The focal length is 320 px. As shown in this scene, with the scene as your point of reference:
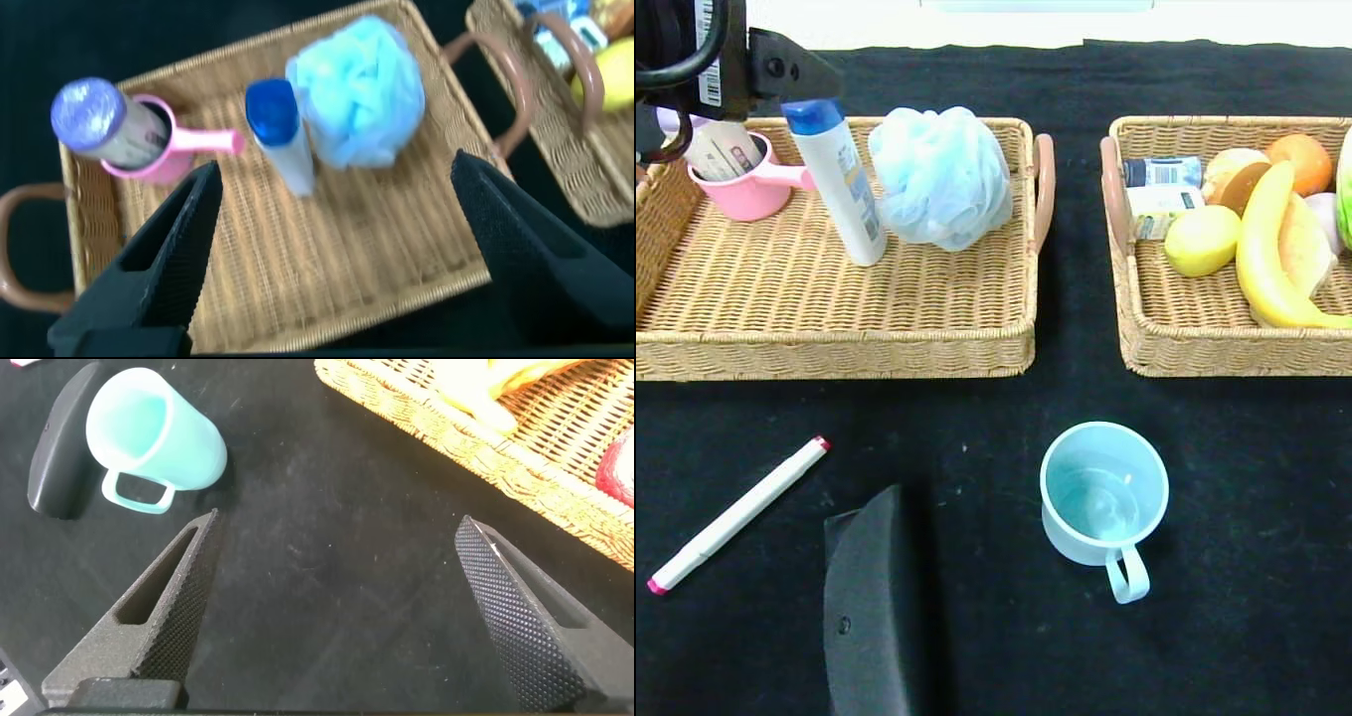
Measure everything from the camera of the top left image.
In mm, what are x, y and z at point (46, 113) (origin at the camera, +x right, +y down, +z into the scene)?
(-342, -83, 411)

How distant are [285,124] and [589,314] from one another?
16.6cm

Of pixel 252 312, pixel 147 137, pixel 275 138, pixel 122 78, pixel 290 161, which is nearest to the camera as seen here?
pixel 275 138

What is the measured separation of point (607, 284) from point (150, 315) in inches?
3.85

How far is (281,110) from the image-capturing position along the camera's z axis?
19.8 centimetres

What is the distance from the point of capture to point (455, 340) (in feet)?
1.018

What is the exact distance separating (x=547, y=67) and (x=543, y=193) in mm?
131

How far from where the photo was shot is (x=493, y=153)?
292 mm

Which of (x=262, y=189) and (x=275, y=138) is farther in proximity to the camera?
(x=262, y=189)

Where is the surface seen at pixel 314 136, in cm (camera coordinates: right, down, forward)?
(0.4, -3.7, 28.8)

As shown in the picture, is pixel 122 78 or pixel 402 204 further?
pixel 122 78

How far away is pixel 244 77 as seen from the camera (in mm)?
379

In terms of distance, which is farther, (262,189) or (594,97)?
(262,189)

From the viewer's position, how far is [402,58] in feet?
0.902

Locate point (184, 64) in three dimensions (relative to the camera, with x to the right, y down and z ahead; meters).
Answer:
(-0.135, -0.120, 0.342)

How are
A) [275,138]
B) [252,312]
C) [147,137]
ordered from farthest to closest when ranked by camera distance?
[252,312]
[147,137]
[275,138]

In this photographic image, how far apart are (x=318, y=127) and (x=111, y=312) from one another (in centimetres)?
22.9

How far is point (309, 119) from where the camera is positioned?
27.7 cm

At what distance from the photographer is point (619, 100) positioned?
12.60 inches

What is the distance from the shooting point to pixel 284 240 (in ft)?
1.131

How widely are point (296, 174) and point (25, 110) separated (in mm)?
391

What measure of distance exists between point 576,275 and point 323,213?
28.5 cm

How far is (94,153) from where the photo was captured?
0.275m
